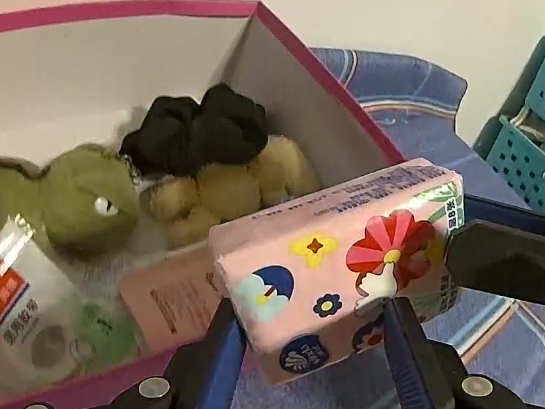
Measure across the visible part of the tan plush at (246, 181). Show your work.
True size ≈ 11.4 cm
Endpoints: (156, 220), (305, 156)
Size in pixels = √((305 - 156)² + (220 - 156)²) = 162 px
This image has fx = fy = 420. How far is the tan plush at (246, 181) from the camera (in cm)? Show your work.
Depth = focal length · true size / size in pixels = 420 · 11.4 / 162 = 29.6 cm
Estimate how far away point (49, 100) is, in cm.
26.7
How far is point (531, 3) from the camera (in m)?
0.604
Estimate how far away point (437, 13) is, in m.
0.499
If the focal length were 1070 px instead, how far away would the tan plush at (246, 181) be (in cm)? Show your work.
Depth = focal length · true size / size in pixels = 1070 · 11.4 / 162 = 75.3 cm
